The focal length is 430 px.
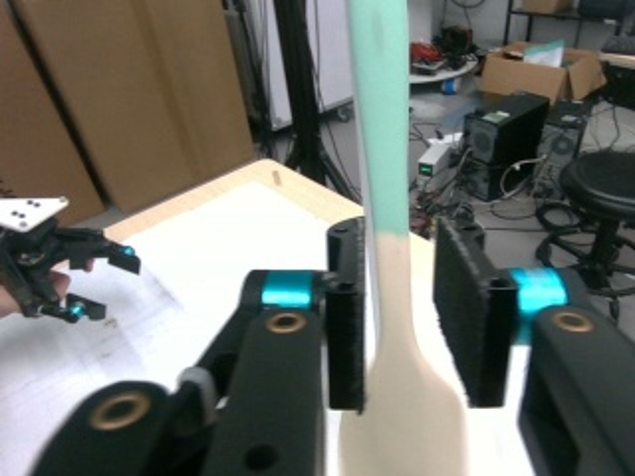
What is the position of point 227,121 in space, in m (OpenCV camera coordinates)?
(-0.444, -0.579, 2.199)

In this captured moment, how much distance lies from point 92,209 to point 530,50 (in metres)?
2.50

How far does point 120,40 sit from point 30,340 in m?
1.53

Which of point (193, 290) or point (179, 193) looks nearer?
point (193, 290)

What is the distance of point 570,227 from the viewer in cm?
153.4

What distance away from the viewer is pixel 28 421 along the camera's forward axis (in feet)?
1.61

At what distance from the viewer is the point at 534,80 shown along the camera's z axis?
7.809 ft

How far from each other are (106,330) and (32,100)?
1.54m

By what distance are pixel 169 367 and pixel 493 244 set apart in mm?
1407

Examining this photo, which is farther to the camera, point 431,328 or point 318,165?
point 318,165

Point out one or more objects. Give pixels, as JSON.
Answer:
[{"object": "spatula", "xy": [380, 119]}]

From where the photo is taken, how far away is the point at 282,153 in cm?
241.6

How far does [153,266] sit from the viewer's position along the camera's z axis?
68.4cm

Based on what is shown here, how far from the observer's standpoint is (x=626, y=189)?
102.3 centimetres

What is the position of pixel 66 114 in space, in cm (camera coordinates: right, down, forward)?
(-104.1, -51.8, 189.2)

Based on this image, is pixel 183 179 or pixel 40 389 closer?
pixel 40 389

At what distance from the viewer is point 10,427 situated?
19.24 inches

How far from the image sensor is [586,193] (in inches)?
41.42
